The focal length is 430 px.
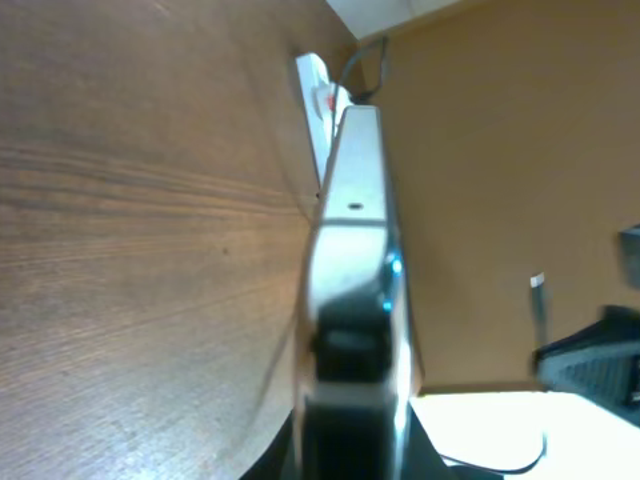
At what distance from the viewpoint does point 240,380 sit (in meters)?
0.359

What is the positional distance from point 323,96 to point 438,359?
0.625 meters

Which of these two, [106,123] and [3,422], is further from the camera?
[106,123]

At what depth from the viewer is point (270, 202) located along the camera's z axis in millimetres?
465

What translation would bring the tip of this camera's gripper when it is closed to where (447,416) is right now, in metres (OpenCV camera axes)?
(0.268, 0.349, 0.817)

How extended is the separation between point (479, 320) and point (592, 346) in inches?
26.59

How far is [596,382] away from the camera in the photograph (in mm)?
249

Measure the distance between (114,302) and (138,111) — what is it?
136 mm

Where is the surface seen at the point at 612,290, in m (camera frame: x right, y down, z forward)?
(0.568, 0.097, 0.784)

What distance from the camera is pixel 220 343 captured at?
13.69 inches

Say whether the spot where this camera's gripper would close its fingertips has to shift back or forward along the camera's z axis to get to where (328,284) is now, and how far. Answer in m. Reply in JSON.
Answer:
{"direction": "back", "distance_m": 0.035}

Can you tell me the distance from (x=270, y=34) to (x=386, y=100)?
0.489 meters

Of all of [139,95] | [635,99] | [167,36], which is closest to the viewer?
[139,95]

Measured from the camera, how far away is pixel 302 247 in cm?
51.2

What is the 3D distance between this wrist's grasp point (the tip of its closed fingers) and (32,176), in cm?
22.3

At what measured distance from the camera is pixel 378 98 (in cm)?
99.4

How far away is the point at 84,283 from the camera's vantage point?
25.2cm

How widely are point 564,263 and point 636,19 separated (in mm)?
486

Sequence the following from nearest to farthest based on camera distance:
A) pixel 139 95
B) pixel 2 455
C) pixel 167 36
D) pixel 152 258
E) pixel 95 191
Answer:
pixel 2 455, pixel 95 191, pixel 152 258, pixel 139 95, pixel 167 36

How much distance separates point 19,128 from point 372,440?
25.6cm

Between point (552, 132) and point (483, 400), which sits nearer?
point (552, 132)

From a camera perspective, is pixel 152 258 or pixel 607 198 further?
pixel 607 198

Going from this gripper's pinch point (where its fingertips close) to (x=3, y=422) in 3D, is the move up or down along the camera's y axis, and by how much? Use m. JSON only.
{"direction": "down", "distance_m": 0.046}

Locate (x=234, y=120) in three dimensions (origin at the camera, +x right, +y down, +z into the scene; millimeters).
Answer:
(-82, -116, 431)

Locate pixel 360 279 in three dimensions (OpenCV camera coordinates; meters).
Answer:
(0.006, 0.005, 0.060)

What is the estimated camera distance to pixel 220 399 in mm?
333

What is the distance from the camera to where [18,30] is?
24.9 cm
